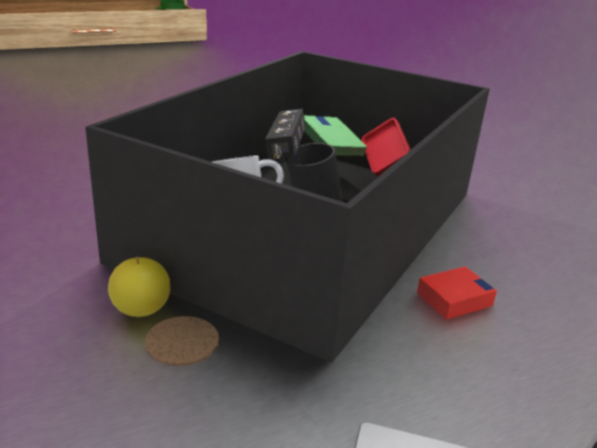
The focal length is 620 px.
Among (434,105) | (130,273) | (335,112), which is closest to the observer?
(130,273)

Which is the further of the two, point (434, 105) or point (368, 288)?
point (434, 105)

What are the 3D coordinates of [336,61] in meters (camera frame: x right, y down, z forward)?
(0.077, -0.334, 1.262)

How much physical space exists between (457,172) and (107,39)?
1453mm

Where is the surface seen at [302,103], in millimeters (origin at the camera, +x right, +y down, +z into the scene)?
(9, -263, 1341)

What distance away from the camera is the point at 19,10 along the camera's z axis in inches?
86.14

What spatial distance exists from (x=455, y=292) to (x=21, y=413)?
57.9cm

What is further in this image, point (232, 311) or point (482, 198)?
point (482, 198)

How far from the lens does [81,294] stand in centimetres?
86.9

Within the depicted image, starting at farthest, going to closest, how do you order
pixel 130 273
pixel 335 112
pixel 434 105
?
pixel 335 112
pixel 434 105
pixel 130 273

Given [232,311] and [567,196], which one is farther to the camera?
[567,196]

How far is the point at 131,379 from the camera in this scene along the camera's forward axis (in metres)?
0.730

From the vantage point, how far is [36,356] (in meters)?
0.754

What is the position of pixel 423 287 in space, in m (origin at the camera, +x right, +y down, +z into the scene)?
(0.185, 0.093, 0.907)

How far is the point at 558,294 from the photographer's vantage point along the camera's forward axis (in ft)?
3.111

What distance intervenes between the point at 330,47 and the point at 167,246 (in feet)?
5.448

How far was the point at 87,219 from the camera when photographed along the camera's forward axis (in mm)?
1056

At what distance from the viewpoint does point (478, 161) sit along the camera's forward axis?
141.0 cm

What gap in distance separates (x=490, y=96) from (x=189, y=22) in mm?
1071

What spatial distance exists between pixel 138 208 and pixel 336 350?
33.1cm

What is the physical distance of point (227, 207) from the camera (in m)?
0.763

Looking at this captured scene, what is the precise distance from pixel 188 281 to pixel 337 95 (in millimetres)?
606

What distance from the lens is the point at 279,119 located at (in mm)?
1101
